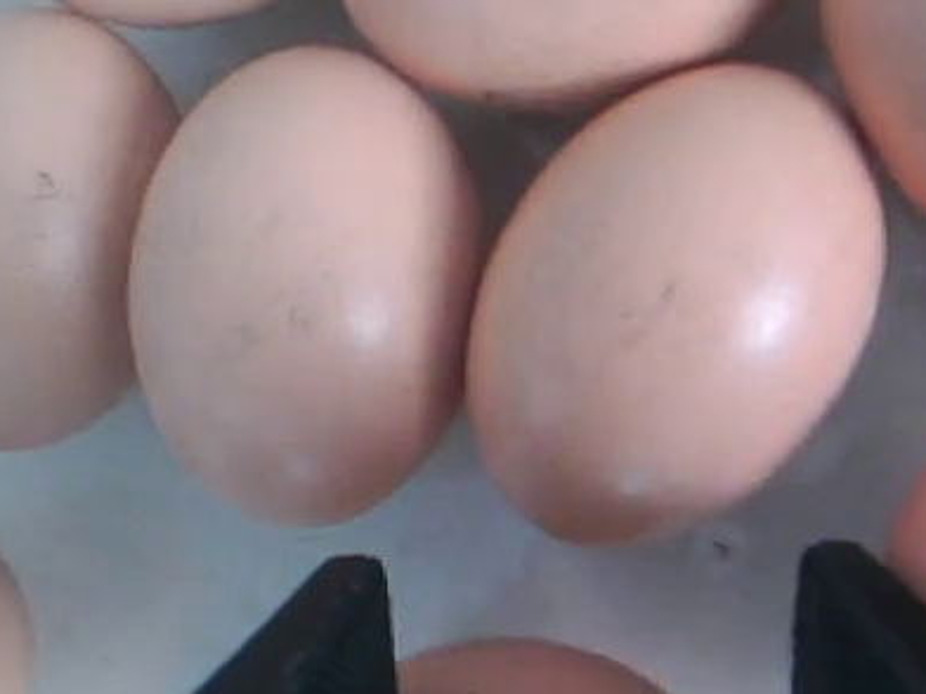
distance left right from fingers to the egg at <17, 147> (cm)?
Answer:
7 cm left
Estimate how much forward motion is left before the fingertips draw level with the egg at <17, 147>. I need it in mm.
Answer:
37 mm
